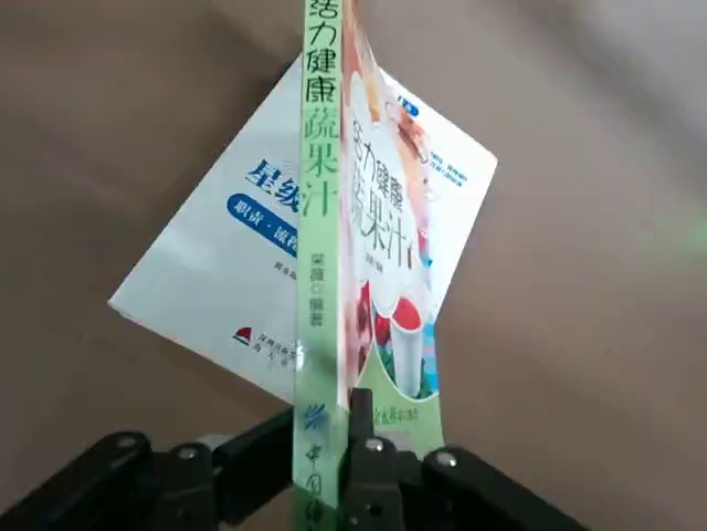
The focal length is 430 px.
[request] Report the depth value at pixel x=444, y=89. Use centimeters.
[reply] 41.6 centimeters
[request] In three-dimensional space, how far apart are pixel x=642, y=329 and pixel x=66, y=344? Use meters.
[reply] 0.516 meters
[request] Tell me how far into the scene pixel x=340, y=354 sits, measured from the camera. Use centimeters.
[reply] 11.6 centimeters
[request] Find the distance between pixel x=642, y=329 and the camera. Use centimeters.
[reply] 45.5 centimeters
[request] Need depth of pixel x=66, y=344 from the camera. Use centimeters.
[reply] 23.1 centimeters
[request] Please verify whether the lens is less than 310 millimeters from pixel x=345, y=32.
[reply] yep
